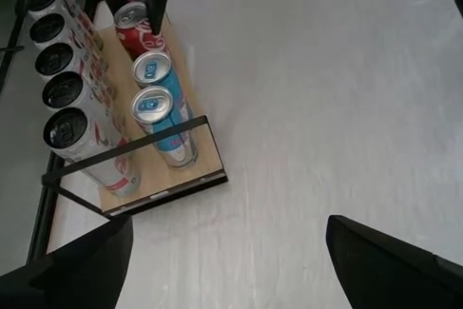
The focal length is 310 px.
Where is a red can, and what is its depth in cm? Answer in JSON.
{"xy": [140, 41], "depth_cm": 46.3}
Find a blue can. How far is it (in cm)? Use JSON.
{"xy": [154, 72], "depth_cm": 38.3}
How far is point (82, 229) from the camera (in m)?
0.514
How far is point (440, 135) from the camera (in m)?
0.449
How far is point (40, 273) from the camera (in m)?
0.065
